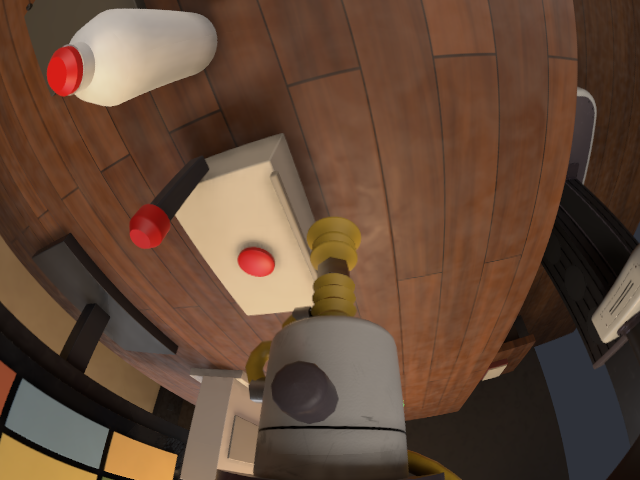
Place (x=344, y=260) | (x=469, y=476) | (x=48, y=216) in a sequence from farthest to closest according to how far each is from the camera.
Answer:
(x=469, y=476), (x=48, y=216), (x=344, y=260)

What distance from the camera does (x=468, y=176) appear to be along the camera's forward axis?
12.36 inches

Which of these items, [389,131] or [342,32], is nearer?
[342,32]

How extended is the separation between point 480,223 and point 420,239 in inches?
3.86

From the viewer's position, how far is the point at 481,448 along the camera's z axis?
1.209m

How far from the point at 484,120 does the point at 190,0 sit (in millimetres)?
358

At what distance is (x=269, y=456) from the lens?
4.6 cm

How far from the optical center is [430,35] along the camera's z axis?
0.210m

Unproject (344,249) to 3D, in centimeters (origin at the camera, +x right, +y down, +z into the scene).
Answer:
(1.0, 0.4, 10.9)

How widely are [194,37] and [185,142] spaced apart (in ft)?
0.483

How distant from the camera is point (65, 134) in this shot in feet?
0.901

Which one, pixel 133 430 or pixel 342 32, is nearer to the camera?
pixel 342 32

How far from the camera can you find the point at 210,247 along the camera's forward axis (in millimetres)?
304

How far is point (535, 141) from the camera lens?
0.879 ft

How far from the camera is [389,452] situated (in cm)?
4.6

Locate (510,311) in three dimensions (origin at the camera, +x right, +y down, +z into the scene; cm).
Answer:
(44.2, 16.6, 51.3)

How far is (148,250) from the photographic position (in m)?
0.428

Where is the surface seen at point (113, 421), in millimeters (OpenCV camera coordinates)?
(-503, 442, 426)

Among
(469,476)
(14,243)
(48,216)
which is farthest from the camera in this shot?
(469,476)

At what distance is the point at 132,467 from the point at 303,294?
2.233 feet

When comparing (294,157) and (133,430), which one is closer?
(294,157)

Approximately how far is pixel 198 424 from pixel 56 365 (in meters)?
0.432

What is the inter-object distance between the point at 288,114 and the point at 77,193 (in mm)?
407
